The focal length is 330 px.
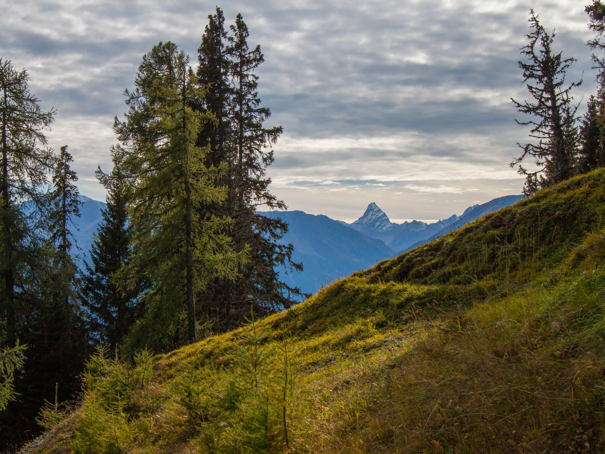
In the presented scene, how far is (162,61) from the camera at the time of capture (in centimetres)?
1520

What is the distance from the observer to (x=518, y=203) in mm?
8088

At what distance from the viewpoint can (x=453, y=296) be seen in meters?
6.22

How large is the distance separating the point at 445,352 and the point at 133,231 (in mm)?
18170

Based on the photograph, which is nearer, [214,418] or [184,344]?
[214,418]

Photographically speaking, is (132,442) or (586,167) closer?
(132,442)

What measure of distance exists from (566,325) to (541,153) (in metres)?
23.0

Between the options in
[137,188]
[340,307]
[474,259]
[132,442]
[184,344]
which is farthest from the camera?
[184,344]

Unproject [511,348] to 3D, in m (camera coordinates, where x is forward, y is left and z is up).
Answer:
(3.15, -2.05, -1.19)

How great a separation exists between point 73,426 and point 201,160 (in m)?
11.5

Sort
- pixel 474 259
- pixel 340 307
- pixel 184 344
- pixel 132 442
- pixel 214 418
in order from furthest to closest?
1. pixel 184 344
2. pixel 340 307
3. pixel 474 259
4. pixel 132 442
5. pixel 214 418

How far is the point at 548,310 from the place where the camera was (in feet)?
11.3

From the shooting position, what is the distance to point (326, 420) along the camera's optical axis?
3.64 m

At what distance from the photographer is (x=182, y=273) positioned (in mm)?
15006

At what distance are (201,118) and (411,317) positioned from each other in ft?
45.5

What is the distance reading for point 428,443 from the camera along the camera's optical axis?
8.82 feet

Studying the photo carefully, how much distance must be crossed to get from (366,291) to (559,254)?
4.26 metres

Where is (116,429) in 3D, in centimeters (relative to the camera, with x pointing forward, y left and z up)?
(531, 295, -322)

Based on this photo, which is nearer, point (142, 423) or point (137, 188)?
point (142, 423)

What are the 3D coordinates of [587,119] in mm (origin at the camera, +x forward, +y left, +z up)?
(24975, -22259, 8407)

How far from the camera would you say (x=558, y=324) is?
3128 mm

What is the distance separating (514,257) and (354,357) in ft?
12.1

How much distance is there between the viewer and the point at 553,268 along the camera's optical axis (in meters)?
5.18
